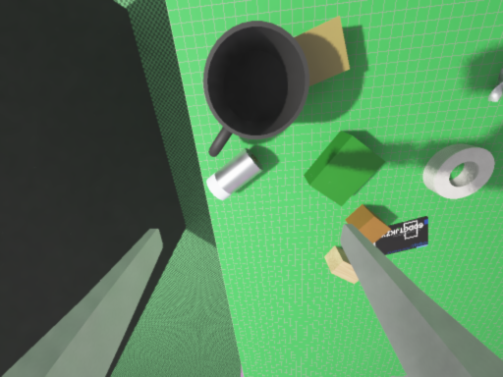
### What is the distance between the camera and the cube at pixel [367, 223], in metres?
0.259 metres

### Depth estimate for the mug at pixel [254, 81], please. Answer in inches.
8.7 inches

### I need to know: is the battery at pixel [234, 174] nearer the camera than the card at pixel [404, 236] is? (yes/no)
yes

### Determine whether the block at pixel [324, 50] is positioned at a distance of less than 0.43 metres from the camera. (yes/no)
yes

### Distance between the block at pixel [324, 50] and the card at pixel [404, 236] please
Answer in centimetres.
27.6 centimetres

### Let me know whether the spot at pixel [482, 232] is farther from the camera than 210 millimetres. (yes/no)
yes

